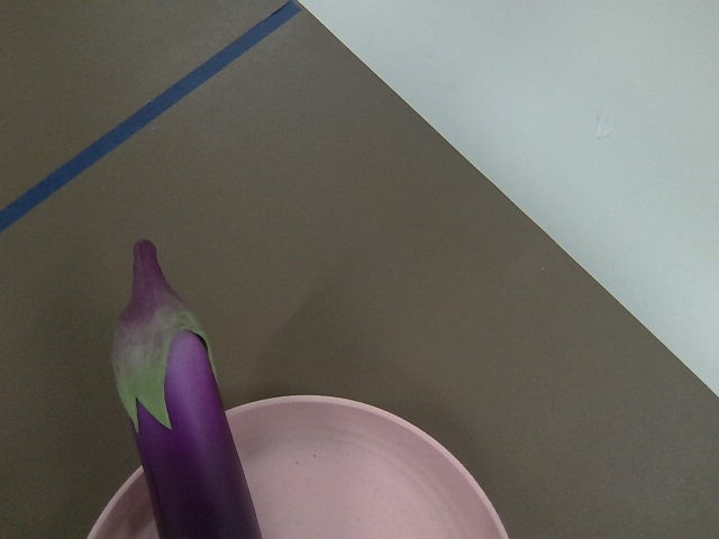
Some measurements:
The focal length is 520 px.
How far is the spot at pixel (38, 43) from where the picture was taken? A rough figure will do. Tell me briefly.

Around 0.30m.

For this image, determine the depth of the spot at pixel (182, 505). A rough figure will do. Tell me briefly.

Roughly 0.20m from the viewpoint.

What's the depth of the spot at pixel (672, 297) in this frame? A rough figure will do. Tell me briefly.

It's roughly 0.38m from the lens.

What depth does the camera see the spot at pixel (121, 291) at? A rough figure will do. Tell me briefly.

Depth: 0.27m.

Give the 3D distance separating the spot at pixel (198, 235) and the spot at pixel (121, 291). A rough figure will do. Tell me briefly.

I get 0.05m.

